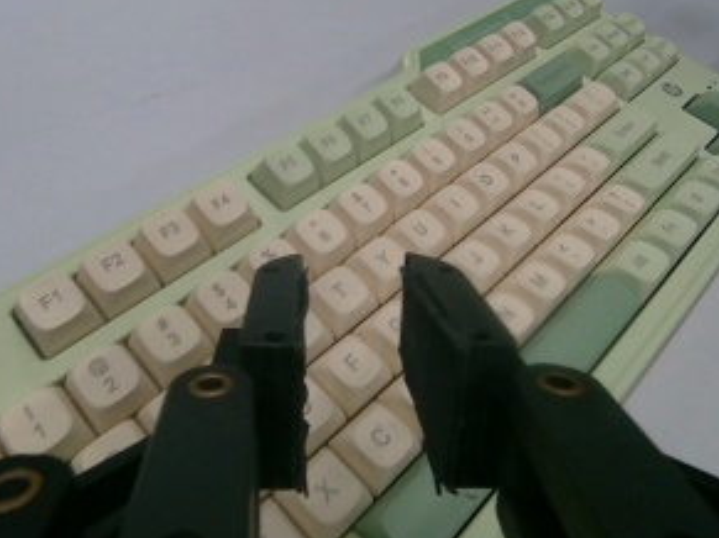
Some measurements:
Question: How far into the scene is the spot at pixel (x=114, y=144), counting from the camera?
(A) 22.7 cm
(B) 5.9 cm
(C) 11.6 cm
Answer: (A)

Question: Can you tell me which is farther away, the spot at pixel (x=537, y=191) or the spot at pixel (x=705, y=124)?
(A) the spot at pixel (x=705, y=124)
(B) the spot at pixel (x=537, y=191)
Answer: (A)

Question: From the camera's point of view, how much farther is the spot at pixel (x=641, y=70) than the spot at pixel (x=369, y=277)?
(A) 10.0 cm
(B) 18.5 cm
Answer: (A)

Question: Using depth, how far is the spot at pixel (x=114, y=144) from the spot at pixel (x=641, y=70)?
(A) 11.8 cm
(B) 24.5 cm
Answer: (B)

